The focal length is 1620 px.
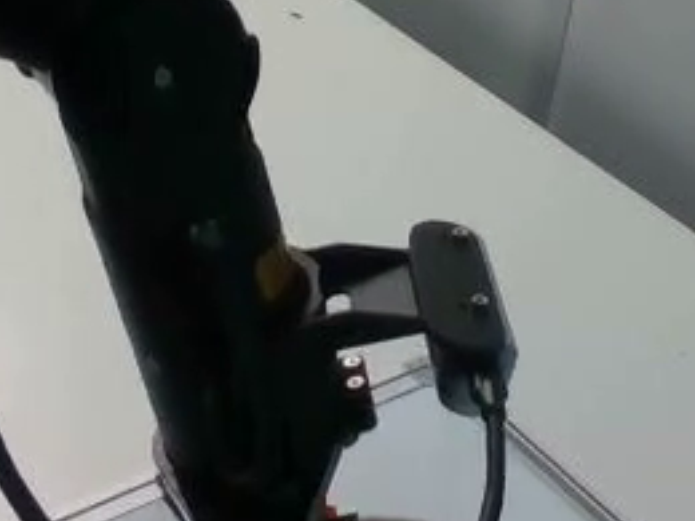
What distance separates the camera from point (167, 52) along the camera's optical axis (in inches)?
17.03

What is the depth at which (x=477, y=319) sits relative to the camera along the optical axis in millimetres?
524

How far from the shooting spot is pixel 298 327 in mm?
495

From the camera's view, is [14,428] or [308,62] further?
[308,62]

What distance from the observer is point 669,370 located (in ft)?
2.824

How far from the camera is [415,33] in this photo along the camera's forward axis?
120.9cm

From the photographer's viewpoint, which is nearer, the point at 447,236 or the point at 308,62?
the point at 447,236

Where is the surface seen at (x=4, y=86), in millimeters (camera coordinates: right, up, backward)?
(-212, 107, -1002)

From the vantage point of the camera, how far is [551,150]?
1029mm

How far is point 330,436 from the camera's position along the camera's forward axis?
0.514 metres

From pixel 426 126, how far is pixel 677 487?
334mm

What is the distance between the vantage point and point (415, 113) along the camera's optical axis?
1048mm

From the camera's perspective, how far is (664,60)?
101.8 cm

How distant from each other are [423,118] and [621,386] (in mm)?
269

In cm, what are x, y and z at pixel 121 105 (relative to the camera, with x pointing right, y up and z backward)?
(-6.0, 4.2, -43.4)

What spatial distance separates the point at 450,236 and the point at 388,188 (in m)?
0.420

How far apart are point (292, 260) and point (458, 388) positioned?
73mm

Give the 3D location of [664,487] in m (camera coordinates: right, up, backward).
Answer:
(0.151, -0.108, -0.783)

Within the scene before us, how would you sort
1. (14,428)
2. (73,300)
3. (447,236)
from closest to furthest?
(447,236)
(14,428)
(73,300)

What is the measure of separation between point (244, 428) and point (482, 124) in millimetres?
581

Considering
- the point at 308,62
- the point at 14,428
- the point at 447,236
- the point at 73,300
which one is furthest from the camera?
the point at 308,62

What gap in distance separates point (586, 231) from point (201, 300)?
0.522 m
